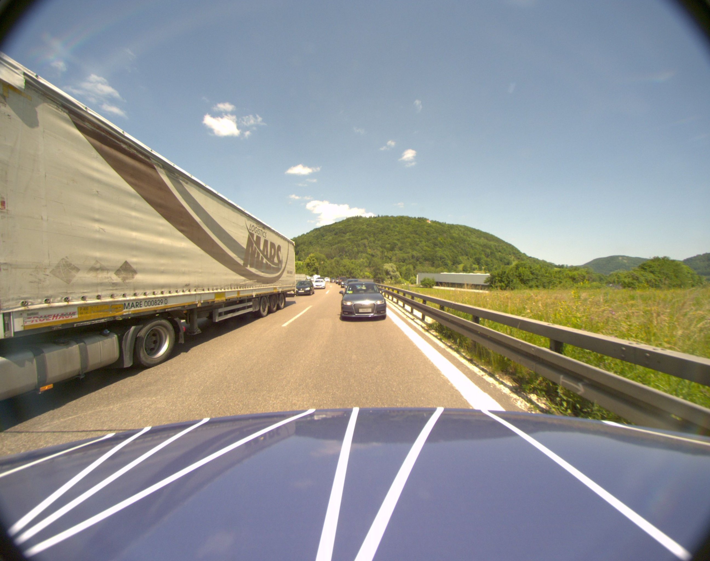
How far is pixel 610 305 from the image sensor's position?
12.3m

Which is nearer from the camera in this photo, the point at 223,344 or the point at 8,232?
the point at 8,232

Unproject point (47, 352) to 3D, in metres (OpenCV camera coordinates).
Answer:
(-4.12, 0.93, 3.33)

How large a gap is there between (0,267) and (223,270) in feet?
14.7

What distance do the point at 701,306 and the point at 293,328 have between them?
15.0m

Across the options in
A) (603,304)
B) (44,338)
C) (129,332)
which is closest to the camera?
(44,338)

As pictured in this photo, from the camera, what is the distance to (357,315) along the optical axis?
8.69 m

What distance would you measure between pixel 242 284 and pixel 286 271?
5536mm

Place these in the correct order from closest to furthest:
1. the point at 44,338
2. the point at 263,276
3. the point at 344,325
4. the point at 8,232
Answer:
the point at 8,232
the point at 44,338
the point at 344,325
the point at 263,276

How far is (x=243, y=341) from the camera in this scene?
6.97 meters

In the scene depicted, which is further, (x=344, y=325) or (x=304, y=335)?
(x=344, y=325)

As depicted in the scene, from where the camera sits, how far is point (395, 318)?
406 inches

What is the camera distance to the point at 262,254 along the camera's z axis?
1033cm

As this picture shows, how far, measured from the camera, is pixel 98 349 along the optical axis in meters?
3.67

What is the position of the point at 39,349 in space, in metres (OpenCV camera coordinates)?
(-4.55, 0.95, 3.58)

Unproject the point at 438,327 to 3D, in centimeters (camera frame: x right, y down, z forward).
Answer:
(199, 107, 605)

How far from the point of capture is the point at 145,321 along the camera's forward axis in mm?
4449

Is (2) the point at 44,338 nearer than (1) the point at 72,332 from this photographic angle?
Yes

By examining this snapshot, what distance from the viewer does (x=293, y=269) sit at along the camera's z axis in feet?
50.8

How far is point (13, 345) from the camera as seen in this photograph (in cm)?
275

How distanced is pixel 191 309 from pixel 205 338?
2.14m

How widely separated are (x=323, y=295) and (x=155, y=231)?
66.0 feet

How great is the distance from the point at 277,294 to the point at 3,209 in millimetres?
9662
